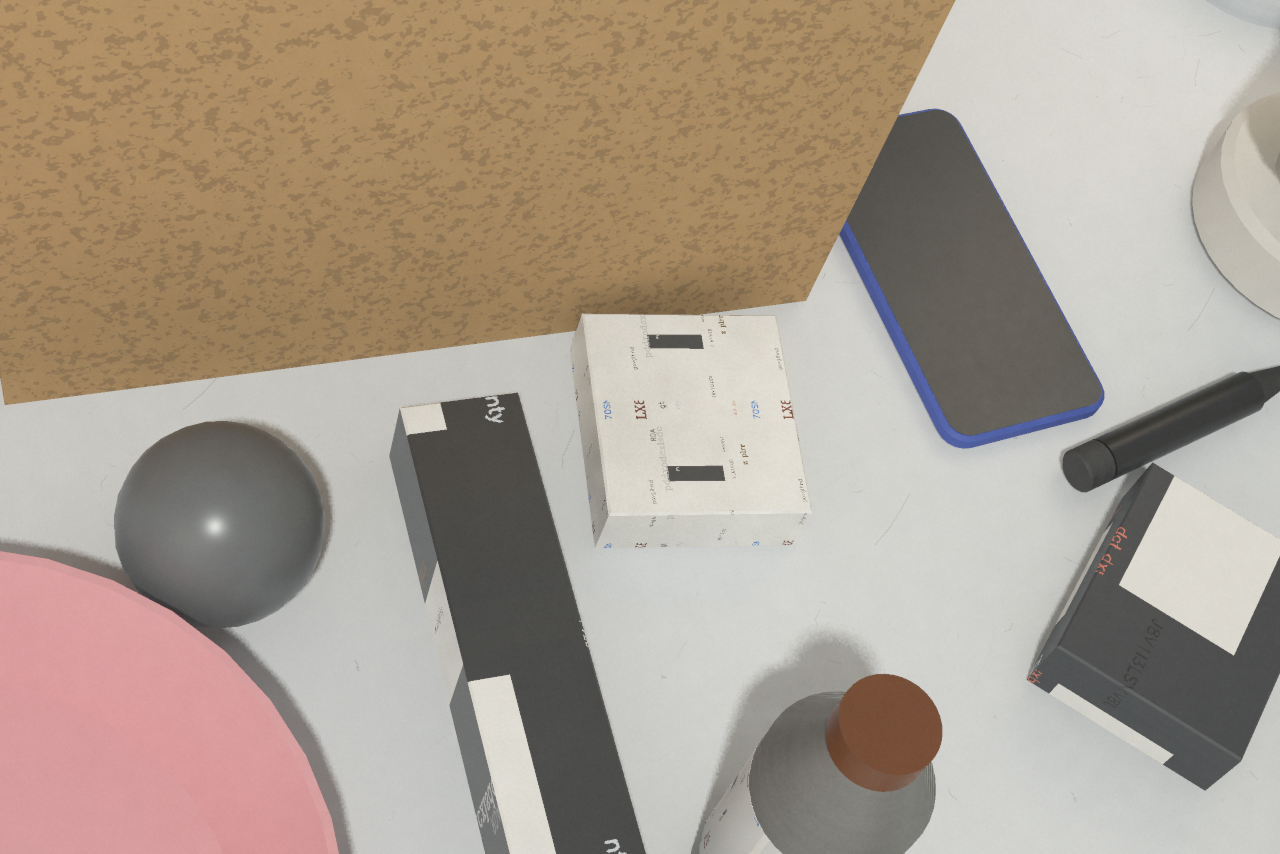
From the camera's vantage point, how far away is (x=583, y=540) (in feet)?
2.44

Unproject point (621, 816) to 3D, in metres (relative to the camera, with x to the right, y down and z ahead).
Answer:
(-0.006, 0.121, 0.655)

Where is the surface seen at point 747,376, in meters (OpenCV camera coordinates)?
(0.039, -0.018, 0.760)

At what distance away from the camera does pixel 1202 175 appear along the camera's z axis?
0.88 metres

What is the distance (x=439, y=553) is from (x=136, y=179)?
154mm

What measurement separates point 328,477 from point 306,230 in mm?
97

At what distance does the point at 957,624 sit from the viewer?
2.483ft

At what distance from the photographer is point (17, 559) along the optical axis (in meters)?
0.65

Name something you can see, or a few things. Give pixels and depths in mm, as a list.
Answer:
- bottle (835, 776): 591 mm
- phone (963, 291): 824 mm

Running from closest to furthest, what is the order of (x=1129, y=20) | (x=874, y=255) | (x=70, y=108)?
(x=70, y=108) → (x=874, y=255) → (x=1129, y=20)

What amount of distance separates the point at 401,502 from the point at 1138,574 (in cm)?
26.2

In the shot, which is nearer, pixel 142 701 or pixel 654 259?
pixel 142 701

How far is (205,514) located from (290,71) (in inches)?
5.46

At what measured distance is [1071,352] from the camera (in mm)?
820

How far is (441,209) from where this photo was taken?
0.69 meters

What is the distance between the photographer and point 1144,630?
736 mm

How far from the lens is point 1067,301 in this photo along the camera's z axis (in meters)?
0.84

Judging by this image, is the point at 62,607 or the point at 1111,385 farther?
the point at 1111,385
